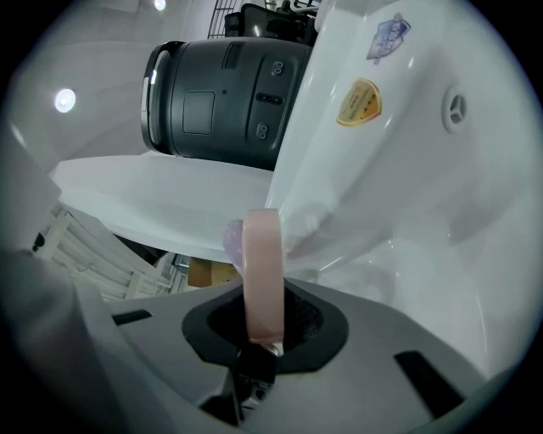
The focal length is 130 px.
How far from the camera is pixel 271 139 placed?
16.83 inches

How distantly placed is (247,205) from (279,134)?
29.5 cm

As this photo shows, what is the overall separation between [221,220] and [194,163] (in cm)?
26.8

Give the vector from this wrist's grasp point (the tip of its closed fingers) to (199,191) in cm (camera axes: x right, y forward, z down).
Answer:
(-18.8, 21.4, -11.5)

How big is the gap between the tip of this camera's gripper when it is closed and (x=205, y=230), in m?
0.296

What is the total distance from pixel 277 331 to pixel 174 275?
10.453 feet

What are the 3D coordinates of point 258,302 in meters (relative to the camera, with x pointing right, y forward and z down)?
(-0.009, 0.075, 0.058)

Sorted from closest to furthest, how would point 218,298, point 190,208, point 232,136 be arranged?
point 218,298
point 190,208
point 232,136

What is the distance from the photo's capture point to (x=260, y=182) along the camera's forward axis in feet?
1.305

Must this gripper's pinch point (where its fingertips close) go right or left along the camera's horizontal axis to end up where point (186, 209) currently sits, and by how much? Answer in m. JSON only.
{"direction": "left", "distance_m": 0.203}

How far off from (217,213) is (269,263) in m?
0.249

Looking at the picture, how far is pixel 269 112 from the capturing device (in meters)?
0.370

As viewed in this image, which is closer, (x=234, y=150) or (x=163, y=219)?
(x=163, y=219)

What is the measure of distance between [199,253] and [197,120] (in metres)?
1.136

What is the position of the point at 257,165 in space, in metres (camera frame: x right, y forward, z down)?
(-0.056, 0.498, -0.199)

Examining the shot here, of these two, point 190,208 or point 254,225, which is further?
point 190,208

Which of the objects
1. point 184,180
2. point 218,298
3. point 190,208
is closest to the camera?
point 218,298

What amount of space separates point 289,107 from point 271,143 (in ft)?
0.470

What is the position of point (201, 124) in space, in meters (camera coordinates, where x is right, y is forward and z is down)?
(-0.259, 0.382, -0.336)

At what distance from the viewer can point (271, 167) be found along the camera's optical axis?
50.1 centimetres

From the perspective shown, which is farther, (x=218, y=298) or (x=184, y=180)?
(x=184, y=180)

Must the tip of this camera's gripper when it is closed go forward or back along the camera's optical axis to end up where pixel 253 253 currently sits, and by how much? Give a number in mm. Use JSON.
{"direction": "back", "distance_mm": 26}

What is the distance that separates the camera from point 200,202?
301mm

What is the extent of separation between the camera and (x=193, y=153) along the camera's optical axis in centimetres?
45.7

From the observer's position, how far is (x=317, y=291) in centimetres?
8.0

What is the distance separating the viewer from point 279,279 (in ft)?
0.262

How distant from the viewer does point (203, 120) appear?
1.229ft
